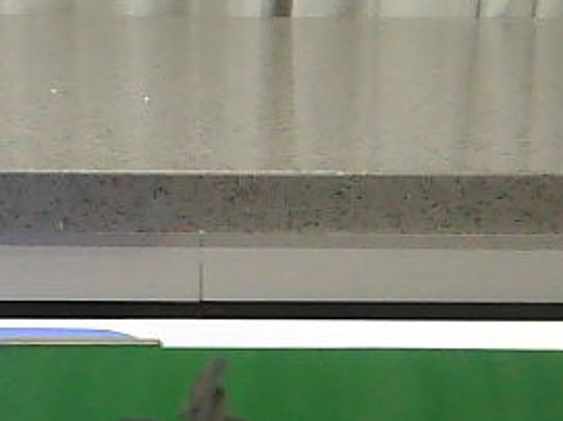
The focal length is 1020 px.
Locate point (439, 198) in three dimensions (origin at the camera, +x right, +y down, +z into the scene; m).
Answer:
(0.093, -0.007, 0.618)

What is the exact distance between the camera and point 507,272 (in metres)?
0.648

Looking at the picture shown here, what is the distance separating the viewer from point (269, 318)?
0.647 meters

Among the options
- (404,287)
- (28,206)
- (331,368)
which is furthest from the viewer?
(404,287)

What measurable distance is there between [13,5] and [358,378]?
90.8cm

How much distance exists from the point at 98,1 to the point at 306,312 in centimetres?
69.3

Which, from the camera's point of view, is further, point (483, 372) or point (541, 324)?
point (541, 324)

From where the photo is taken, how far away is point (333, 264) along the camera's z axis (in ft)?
2.083

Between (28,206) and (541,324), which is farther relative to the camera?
(541,324)

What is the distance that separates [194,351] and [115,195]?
0.187 meters

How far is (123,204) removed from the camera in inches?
23.72

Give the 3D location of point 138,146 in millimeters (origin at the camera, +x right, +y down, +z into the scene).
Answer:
(-92, -42, 653)

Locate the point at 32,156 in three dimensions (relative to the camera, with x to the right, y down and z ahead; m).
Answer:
(-0.153, -0.034, 0.619)

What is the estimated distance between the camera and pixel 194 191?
0.604 m

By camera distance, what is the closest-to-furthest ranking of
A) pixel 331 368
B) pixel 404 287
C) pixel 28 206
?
pixel 331 368
pixel 28 206
pixel 404 287

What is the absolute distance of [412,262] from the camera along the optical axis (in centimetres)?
64.0

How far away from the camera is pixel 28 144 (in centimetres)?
64.9

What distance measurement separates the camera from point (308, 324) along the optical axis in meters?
0.630

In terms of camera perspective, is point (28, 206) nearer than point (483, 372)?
No

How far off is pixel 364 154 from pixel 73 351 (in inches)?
10.89

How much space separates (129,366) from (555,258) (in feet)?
1.063

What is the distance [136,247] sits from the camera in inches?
24.34

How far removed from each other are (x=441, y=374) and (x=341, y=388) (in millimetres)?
45
